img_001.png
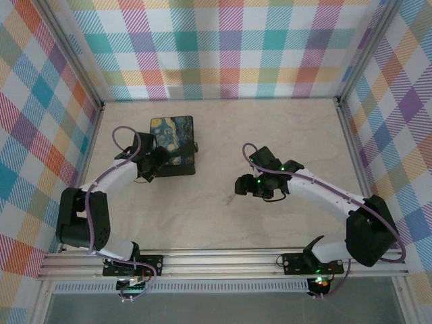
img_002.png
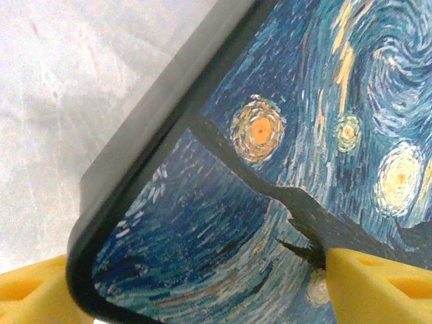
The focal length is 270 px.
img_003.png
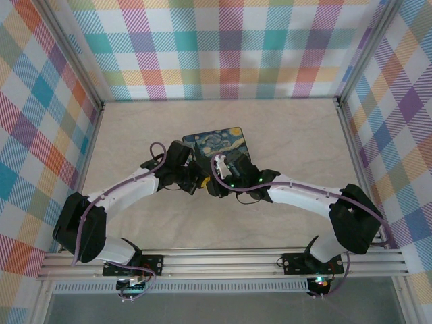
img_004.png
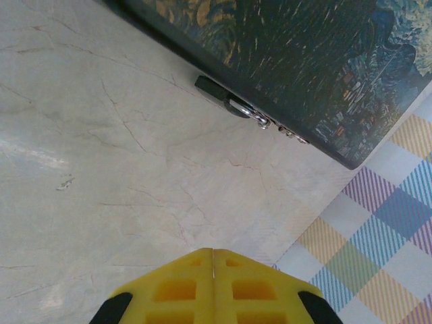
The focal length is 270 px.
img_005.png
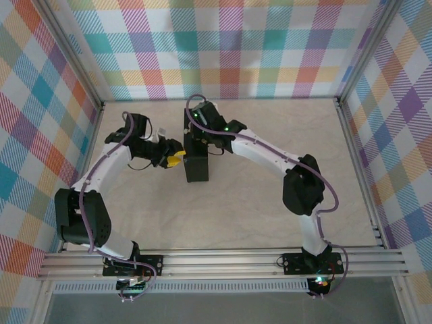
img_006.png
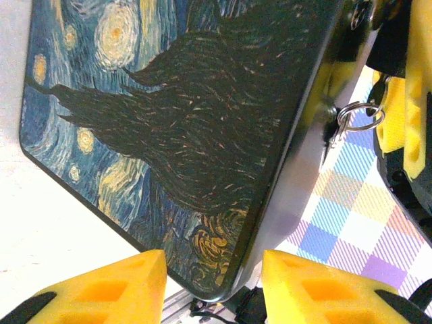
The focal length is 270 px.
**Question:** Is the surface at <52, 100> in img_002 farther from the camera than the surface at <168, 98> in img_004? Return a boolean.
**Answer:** false

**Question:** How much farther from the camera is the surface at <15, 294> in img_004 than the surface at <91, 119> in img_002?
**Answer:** 0.060m

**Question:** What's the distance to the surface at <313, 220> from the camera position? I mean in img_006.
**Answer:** about 0.798m

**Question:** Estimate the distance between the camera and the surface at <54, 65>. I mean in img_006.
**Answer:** about 0.148m

